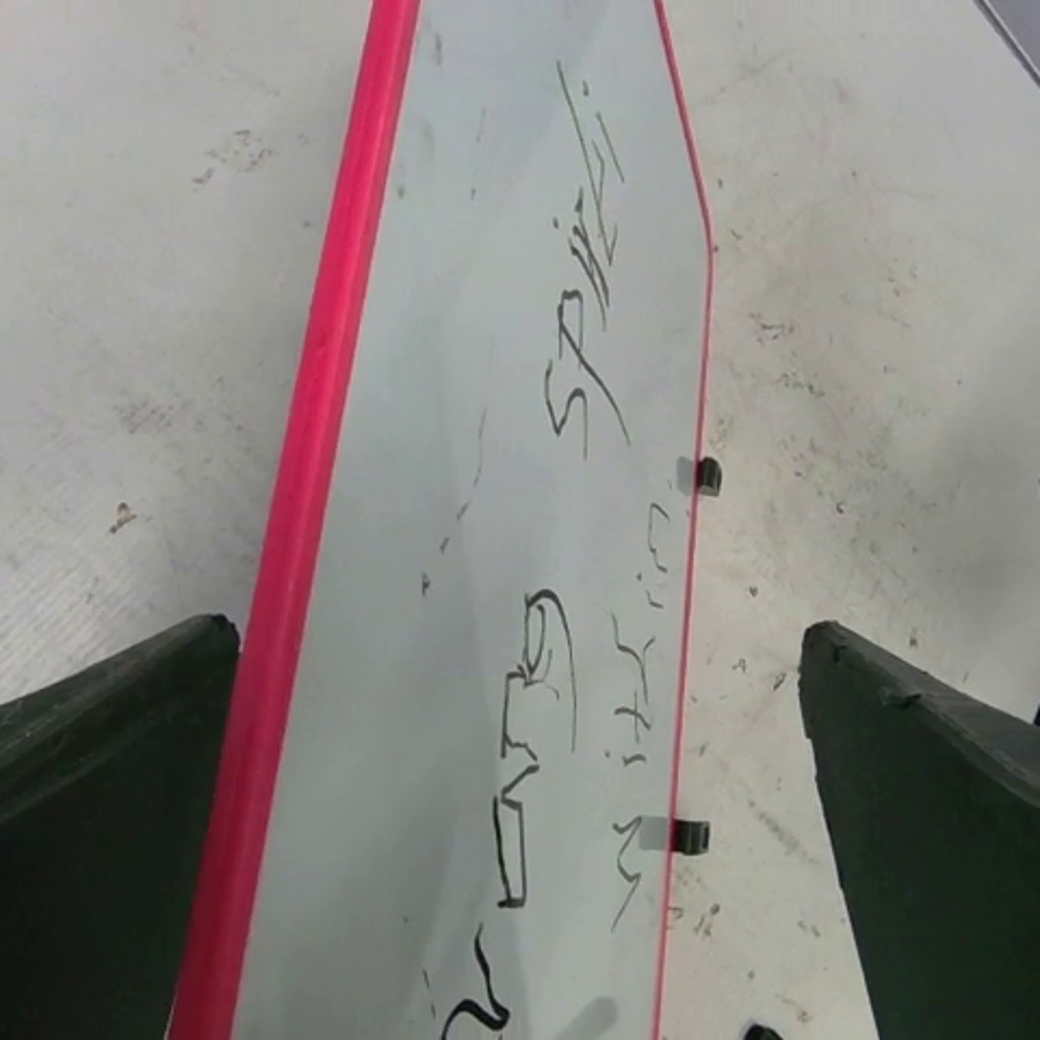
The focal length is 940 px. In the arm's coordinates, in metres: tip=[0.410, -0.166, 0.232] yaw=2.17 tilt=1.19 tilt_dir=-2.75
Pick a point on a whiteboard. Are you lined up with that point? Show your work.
Whiteboard: pixel (436, 850)
Where the gripper would land if lowered vertically: (470, 651)
Error right in the image ≈ -0.006 m
Error up in the image ≈ -0.033 m
Image right, in the arm's axes = (cos(yaw), sin(yaw)) = (cos(2.17), sin(2.17)) = (-0.564, 0.826)
Image up, in the arm's axes = (-sin(yaw), cos(yaw)) = (-0.826, -0.564)
Move = error right × image right + error up × image up = -0.006 × (-0.564, 0.826) + (-0.033) × (-0.826, -0.564) = (0.031, 0.014) m
Target = tip + move = (0.410, -0.166) + (0.031, 0.014) = (0.441, -0.152) m
Distance to move = √(0.031² + 0.014²) = 0.034 m
Lined up (within 0.02 m)? 0.034 ≥ 0.02, so no
